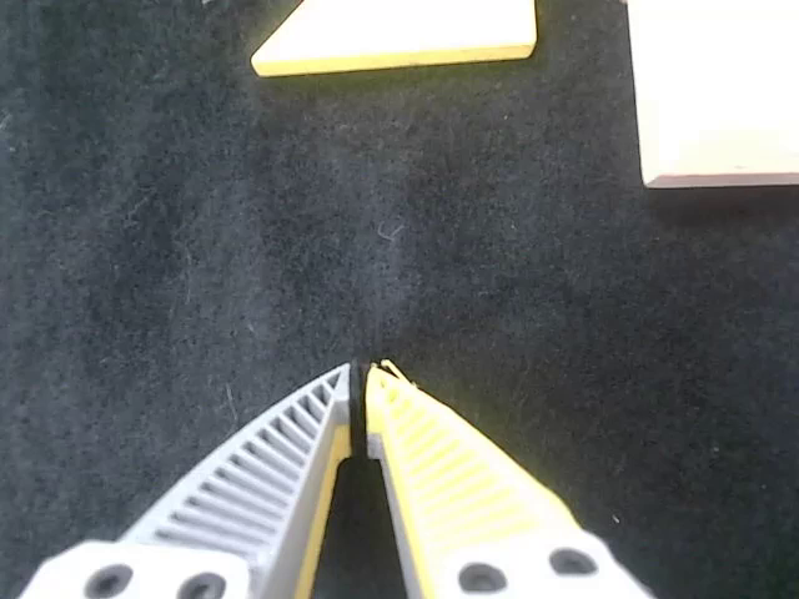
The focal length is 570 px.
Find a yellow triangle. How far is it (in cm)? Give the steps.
Position in the image: (400, 35)
Edges: (266, 40), (536, 22)
Apparent size = sqrt((536 - 266)^2 + (40 - 22)^2) = 271 px
Actual size: about 6.4 cm
Depth = focal length * actual size / apparent size = 570 * 6.4 / 271 = 13.5 cm
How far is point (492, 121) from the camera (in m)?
0.136
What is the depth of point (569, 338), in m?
0.129
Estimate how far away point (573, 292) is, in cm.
13.0
